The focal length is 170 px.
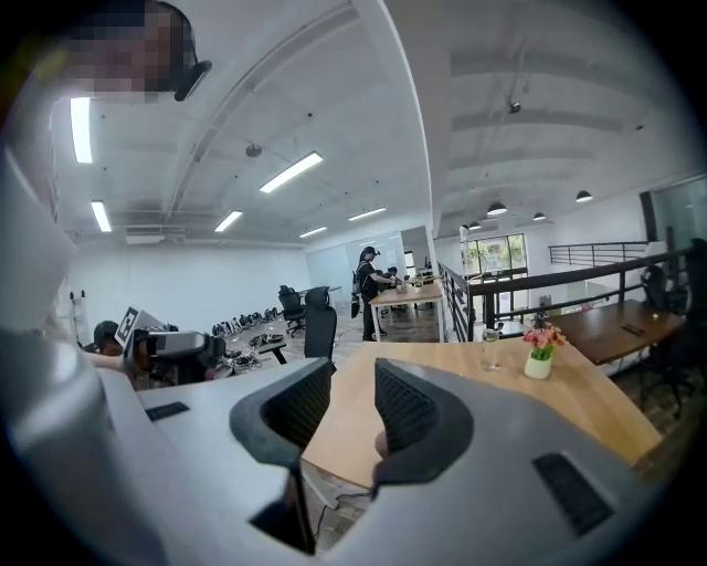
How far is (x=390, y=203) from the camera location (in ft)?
17.536

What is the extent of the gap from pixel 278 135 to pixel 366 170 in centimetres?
216.6

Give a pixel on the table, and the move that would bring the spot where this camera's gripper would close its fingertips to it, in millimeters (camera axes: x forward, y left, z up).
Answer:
(436, 356), offset (652, -428, -346)

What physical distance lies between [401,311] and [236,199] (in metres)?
5.105

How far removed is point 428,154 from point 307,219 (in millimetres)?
5416

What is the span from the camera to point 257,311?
5.117 meters

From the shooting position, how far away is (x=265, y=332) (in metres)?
4.049

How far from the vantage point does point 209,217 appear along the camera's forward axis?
3708 mm

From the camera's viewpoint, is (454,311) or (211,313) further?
(211,313)

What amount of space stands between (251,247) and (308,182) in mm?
3154

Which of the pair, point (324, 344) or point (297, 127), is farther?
point (297, 127)

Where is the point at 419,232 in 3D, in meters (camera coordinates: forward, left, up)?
(5.491, -2.249, 1.611)

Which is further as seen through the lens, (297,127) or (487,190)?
(487,190)

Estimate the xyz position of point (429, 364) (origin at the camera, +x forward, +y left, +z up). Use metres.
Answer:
(0.713, -0.359, -0.413)

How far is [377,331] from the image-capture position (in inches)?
91.47

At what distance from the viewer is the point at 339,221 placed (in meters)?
5.952

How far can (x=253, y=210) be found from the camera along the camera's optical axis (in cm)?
430.8

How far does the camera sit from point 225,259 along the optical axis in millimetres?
4414
